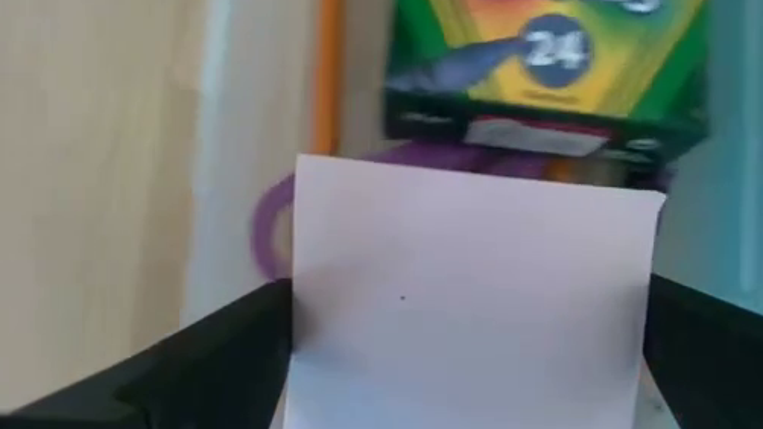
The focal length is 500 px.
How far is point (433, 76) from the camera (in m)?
0.102
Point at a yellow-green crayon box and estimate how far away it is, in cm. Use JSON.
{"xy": [549, 50], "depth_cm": 10.2}
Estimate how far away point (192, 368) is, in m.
0.067
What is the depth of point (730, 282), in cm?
14.3
